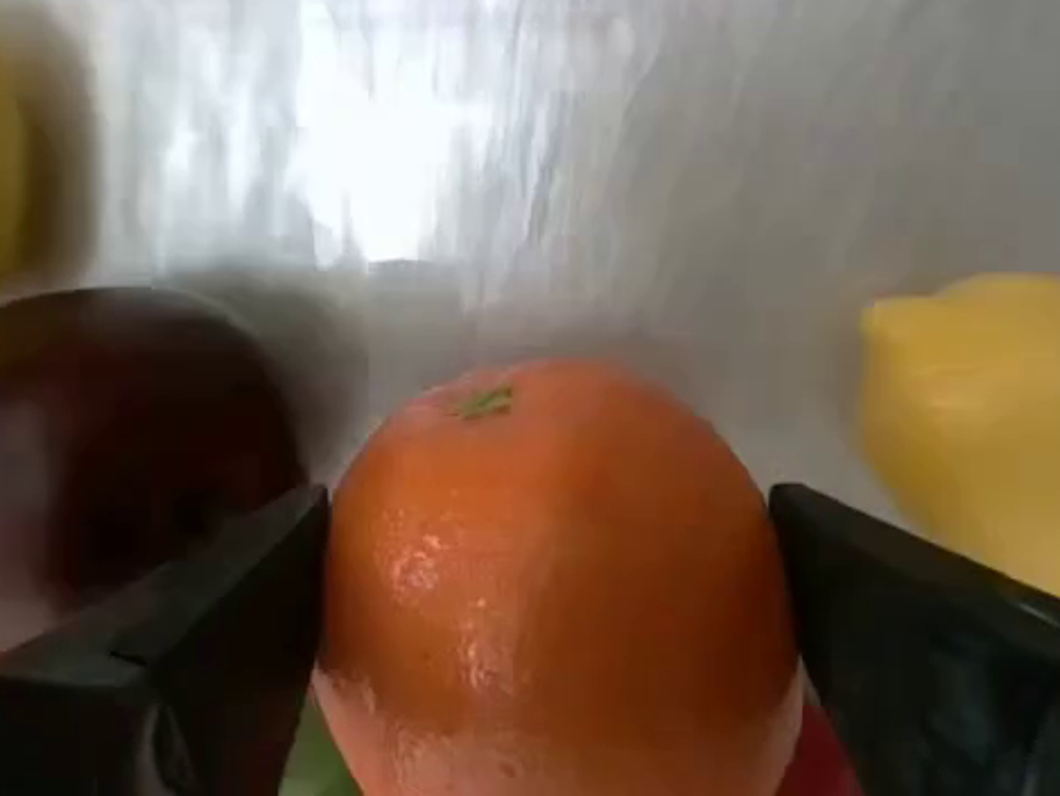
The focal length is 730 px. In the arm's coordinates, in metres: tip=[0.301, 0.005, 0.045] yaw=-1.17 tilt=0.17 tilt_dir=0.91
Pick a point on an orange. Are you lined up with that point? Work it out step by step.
Orange: pixel (543, 573)
Where the gripper would land: (551, 524)
Error right in the picture ≈ -0.001 m
Error up in the picture ≈ 0.007 m (measured parallel to the ground, though from here the point appears below the landing spot)
Picture right, in the arm's axes = (cos(yaw), sin(yaw)) = (cos(-1.17), sin(-1.17)) = (0.390, -0.921)
Picture up, in the arm's axes = (-sin(yaw), cos(yaw)) = (0.921, 0.390)
Move = error right × picture right + error up × picture up = -0.001 × (0.390, -0.921) + 0.007 × (0.921, 0.390) = (0.006, 0.004) m
Goal = tip + move = (0.301, 0.005) + (0.006, 0.004) = (0.307, 0.009) m
Distance to move = √(0.006² + 0.004²) = 0.007 m
Lined up (within 0.02 m)? 0.007 < 0.02, so yes
